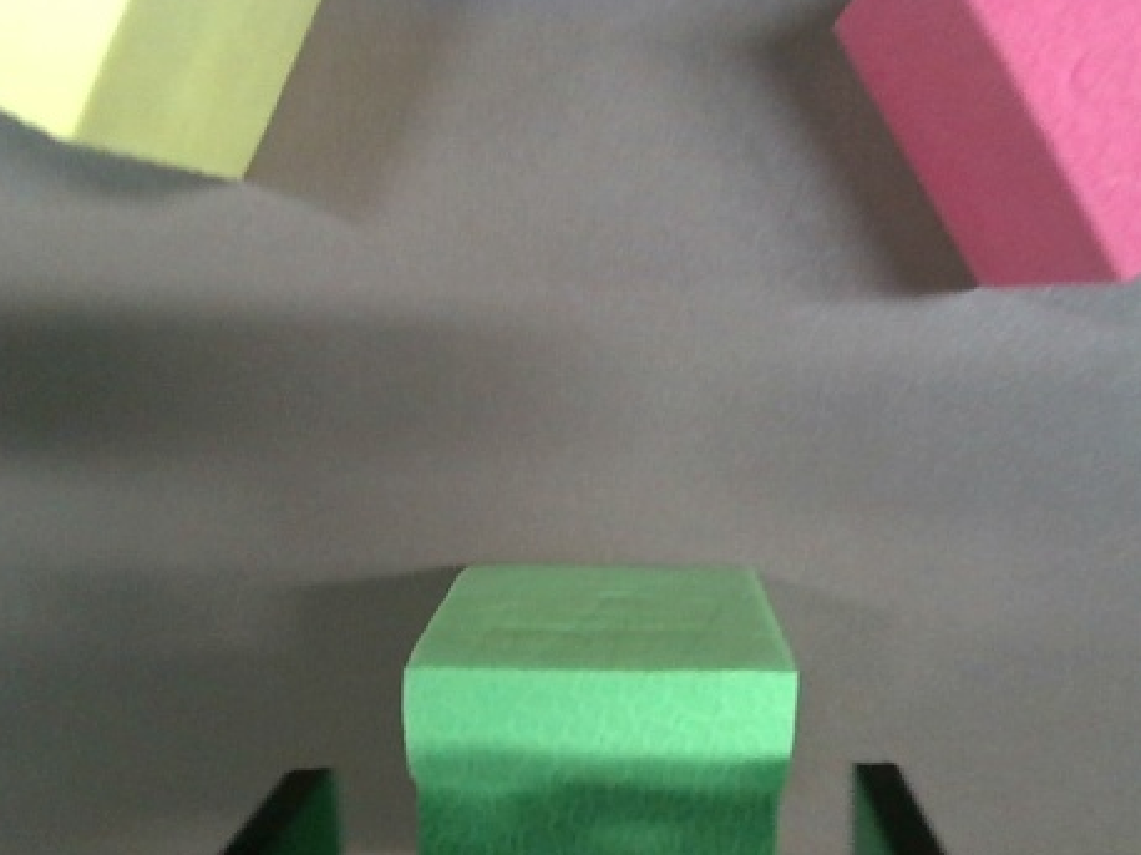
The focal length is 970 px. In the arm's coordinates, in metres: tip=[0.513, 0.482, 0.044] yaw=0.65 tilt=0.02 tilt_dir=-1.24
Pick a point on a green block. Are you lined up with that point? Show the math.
Green block: pixel (596, 808)
Where the gripper would land: (597, 786)
Gap right in the picture: about 0.002 m
Gap up in the picture: about 0.006 m, ignoring height (the point only appears below the landing spot because of the viewpoint)
Picture right, in the arm's axes = (cos(yaw), sin(yaw)) = (cos(0.65), sin(0.65)) = (0.796, 0.605)
Picture up, in the arm's axes = (-sin(yaw), cos(yaw)) = (-0.605, 0.796)
Move = gap right * picture right + gap up * picture up = 0.002 * (0.796, 0.605) + 0.006 * (-0.605, 0.796) = (-0.002, 0.006) m
New position = tip + move = (0.513, 0.482) + (-0.002, 0.006) = (0.511, 0.488) m
Distance to move = sqrt((-0.002)^2 + 0.006^2) = 0.006 m
Lined up (within 0.02 m)? 0.006 < 0.02, so yes
